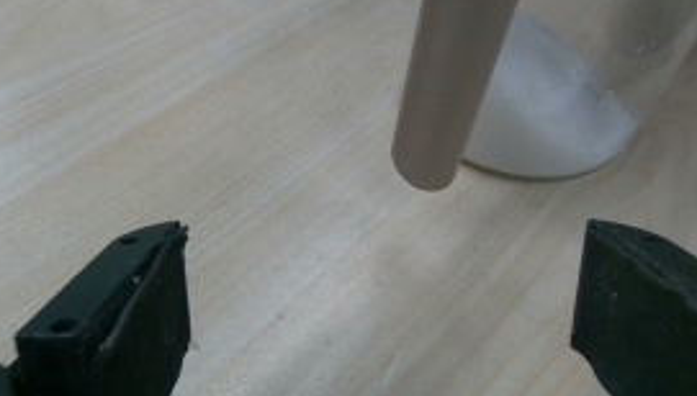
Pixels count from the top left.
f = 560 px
Estimate the true distance between the point at (615, 302) and the jar at (567, 99). In centimetres, please. Tell me briefly. -> About 7.8 cm, straight-line.
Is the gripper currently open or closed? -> Open
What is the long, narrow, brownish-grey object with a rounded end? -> A cylindrical rod
Range to the point at (281, 34) (centimetres)? Tell me briefly. -> About 21.4 cm from the camera.
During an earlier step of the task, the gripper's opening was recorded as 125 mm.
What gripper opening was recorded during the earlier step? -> 125 mm
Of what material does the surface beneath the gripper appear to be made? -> The surface appears to be made of light-coloured wood.
